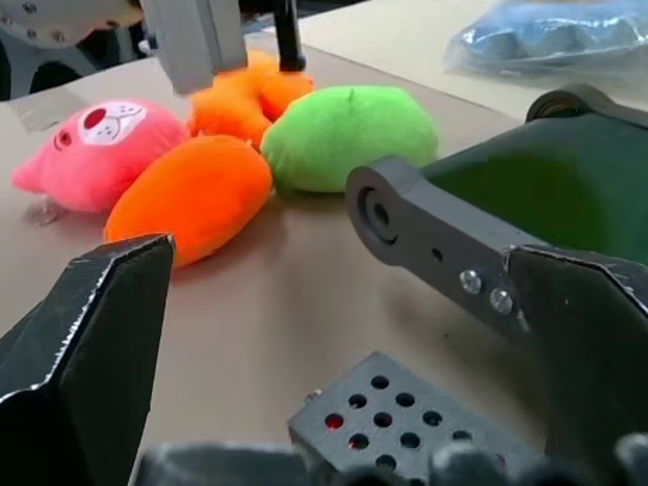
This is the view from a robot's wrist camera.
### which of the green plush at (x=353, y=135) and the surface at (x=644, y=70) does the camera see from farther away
the surface at (x=644, y=70)

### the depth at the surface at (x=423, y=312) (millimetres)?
250 millimeters

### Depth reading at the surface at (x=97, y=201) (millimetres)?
319 millimeters

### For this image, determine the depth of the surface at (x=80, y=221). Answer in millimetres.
339 millimeters

